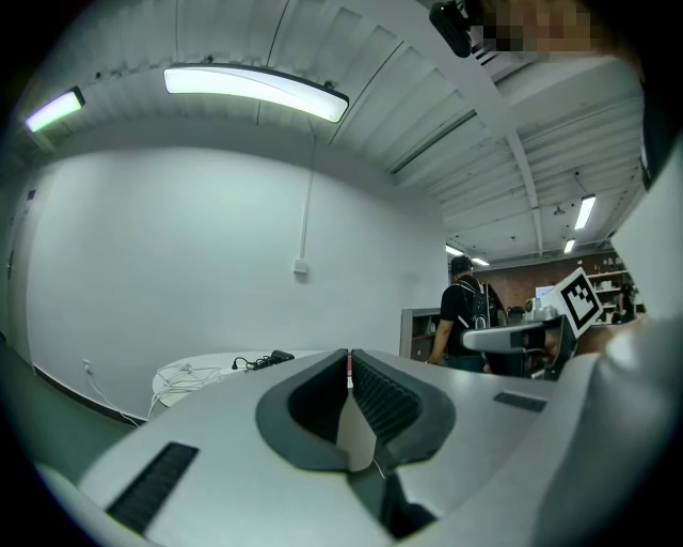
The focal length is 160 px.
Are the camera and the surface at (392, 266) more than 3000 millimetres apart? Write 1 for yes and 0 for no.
0

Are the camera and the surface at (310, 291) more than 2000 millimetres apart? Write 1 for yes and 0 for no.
0

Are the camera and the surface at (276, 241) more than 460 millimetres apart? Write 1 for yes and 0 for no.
1

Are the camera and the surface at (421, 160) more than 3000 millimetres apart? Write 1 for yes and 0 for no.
0

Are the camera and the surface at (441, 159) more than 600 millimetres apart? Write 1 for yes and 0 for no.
1

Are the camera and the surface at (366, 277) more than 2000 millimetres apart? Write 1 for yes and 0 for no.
0

